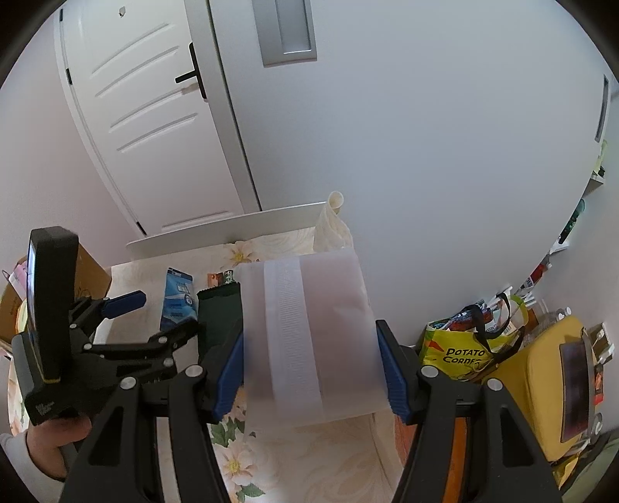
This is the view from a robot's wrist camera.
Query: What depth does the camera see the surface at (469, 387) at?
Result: 63mm
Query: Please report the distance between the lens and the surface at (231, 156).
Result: 208mm
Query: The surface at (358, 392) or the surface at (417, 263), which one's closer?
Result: The surface at (358, 392)
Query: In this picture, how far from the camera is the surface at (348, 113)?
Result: 187mm
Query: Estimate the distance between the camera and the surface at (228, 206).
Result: 1171mm
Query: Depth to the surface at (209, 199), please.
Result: 1117mm
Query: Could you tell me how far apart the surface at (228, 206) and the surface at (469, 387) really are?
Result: 1257mm
